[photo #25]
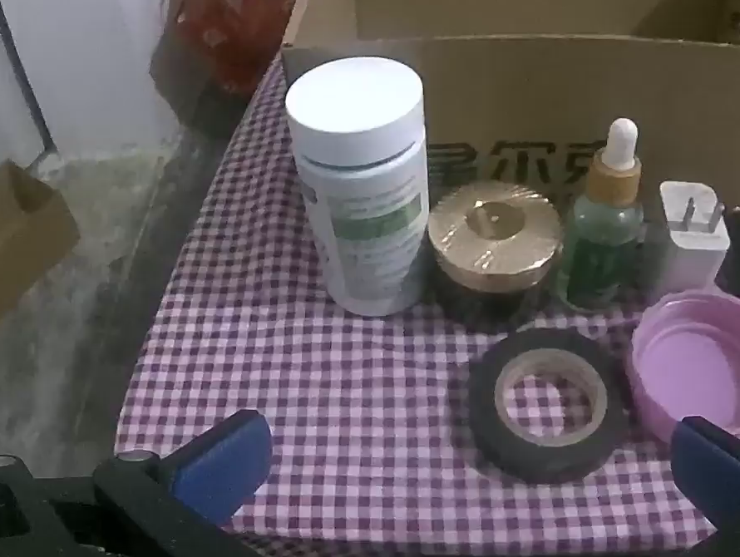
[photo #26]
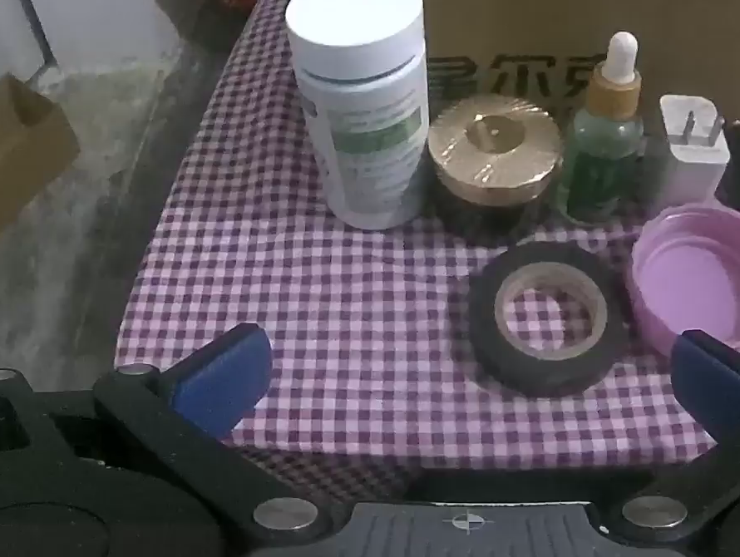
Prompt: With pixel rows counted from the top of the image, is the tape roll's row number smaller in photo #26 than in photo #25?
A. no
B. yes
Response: B

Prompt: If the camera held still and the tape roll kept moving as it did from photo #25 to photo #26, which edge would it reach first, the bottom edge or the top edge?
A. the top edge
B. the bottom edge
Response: A

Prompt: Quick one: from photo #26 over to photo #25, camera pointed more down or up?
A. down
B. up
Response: B

